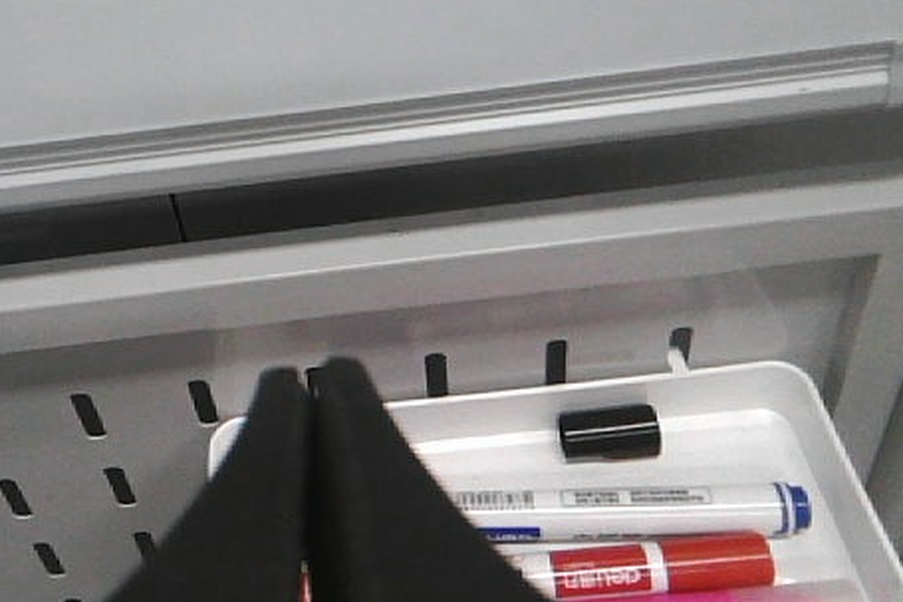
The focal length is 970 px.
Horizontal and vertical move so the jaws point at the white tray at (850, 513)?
Right by 15.5 centimeters and down by 12.2 centimeters
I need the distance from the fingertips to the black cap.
Around 23.0 centimeters
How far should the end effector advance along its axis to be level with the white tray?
Around 13.1 centimeters
